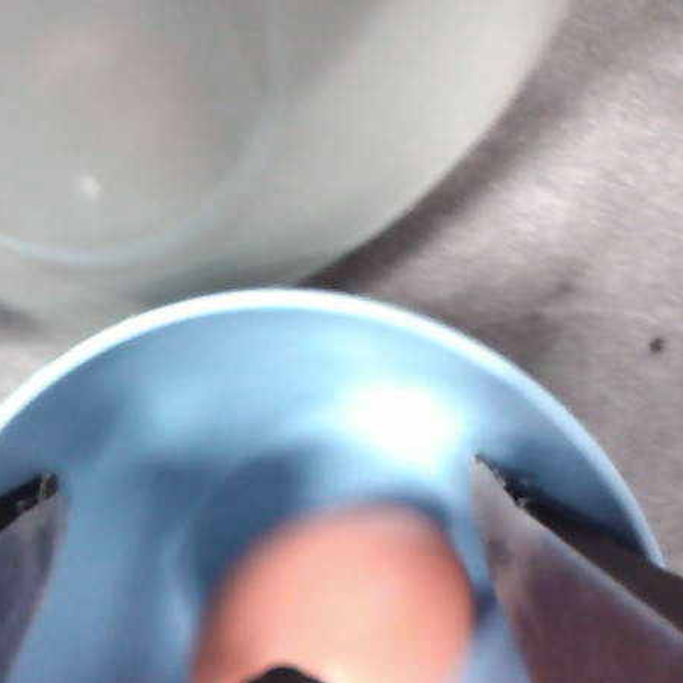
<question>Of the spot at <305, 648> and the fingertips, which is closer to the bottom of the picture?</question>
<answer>the spot at <305, 648></answer>
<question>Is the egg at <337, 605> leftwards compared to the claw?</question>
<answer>no</answer>
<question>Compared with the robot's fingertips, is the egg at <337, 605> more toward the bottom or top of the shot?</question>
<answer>bottom</answer>
